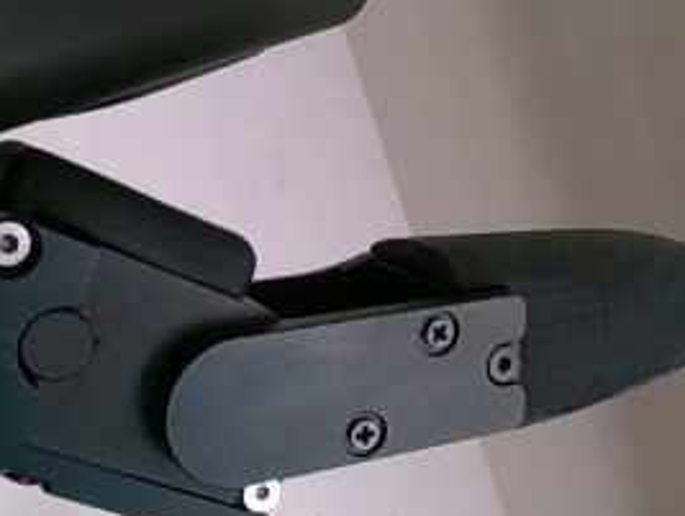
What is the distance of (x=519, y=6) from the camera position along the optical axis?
583 millimetres

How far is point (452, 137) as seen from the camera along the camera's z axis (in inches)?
24.59

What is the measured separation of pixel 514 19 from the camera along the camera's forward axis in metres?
0.587

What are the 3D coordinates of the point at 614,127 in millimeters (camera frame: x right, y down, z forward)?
(160, -78, 602)

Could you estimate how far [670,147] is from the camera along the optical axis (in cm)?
60.0

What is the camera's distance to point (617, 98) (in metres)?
0.594

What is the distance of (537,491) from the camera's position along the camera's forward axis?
0.722 m

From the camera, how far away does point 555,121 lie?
60.8cm

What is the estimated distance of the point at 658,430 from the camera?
2.264 feet

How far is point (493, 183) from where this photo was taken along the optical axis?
63.2 centimetres
